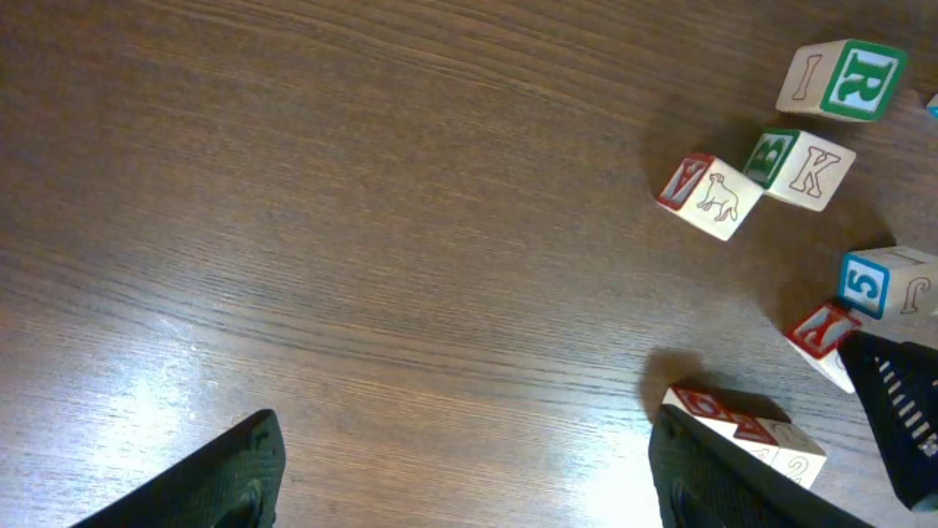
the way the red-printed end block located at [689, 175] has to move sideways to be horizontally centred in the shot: left.
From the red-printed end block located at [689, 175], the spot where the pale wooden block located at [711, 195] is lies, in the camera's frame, 0.6 cm right, 1.1 cm down and 1.0 cm back.
